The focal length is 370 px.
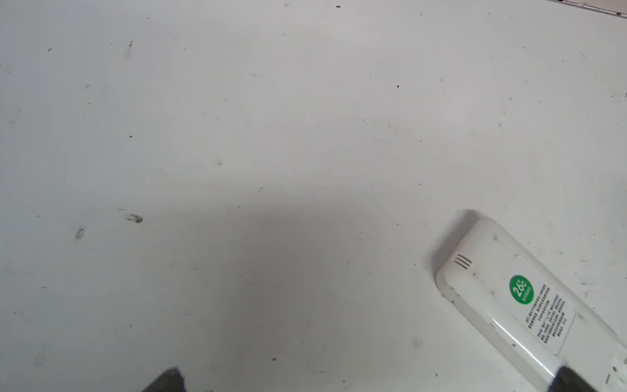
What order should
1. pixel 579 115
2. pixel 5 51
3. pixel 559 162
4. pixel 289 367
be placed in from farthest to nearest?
pixel 579 115
pixel 559 162
pixel 5 51
pixel 289 367

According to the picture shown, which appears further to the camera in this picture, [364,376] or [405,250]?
[405,250]

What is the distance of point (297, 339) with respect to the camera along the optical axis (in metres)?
0.192

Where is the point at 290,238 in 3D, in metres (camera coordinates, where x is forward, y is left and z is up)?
(0.213, 0.011, -0.021)

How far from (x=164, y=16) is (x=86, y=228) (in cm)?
14.8

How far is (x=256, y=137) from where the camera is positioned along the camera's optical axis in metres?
0.238

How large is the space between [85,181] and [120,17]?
0.384 feet

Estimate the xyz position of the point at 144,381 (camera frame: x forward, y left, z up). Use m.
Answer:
(0.178, 0.071, -0.074)

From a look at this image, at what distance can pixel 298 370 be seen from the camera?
0.186 m

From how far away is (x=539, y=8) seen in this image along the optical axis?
0.351m

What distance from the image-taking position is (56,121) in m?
0.226

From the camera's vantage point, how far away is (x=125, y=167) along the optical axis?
0.219 m

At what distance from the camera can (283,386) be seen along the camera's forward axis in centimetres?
18.3

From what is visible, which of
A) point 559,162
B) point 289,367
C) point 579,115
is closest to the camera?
point 289,367

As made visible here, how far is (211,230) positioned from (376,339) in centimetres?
10.2

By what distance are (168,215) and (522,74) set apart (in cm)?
29.5

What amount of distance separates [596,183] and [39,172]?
1.180 feet

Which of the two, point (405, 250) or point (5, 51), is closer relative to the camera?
point (405, 250)

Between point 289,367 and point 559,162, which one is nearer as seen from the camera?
point 289,367

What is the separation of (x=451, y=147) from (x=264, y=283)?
0.507 feet

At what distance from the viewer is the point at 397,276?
212mm

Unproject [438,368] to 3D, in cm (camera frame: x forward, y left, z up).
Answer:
(19.3, -6.6, -8.3)

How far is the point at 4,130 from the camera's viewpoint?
219 millimetres
